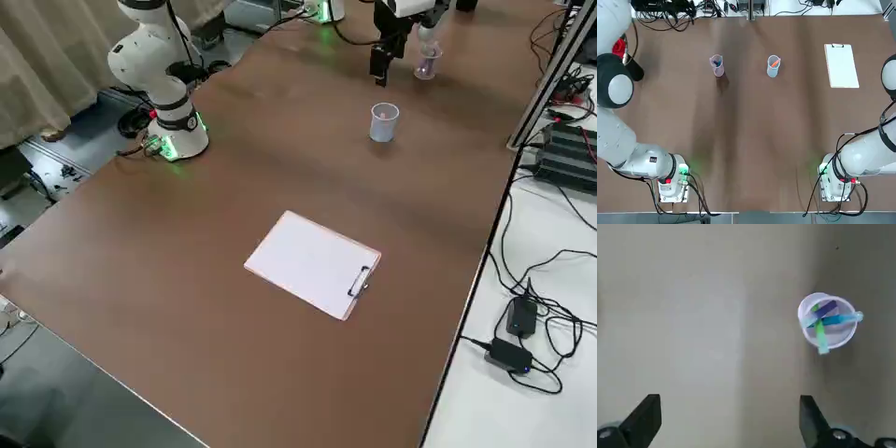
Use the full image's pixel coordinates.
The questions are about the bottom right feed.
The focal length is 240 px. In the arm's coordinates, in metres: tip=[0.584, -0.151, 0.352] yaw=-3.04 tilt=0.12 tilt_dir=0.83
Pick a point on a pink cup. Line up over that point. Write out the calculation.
Pink cup: pixel (841, 335)
Spot straight below the gripper: (758, 311)
Gap right in the image ≈ 0.150 m
Gap up in the image ≈ -0.029 m
Image right, in the arm's axes = (cos(yaw), sin(yaw)) = (cos(-3.04), sin(-3.04)) = (-0.995, -0.101)
Image up, in the arm's axes = (-sin(yaw), cos(yaw)) = (0.101, -0.995)
Move = gap right × image right + gap up × image up = 0.150 × (-0.995, -0.101) + (-0.029) × (0.101, -0.995) = (-0.152, 0.014) m
Target = tip + move = (0.584, -0.151) + (-0.152, 0.014) = (0.432, -0.137) m
Distance to move = √((-0.152)² + 0.014²) = 0.153 m
Lined up before the move (within 0.02 m)? 0.153 ≥ 0.02, so no
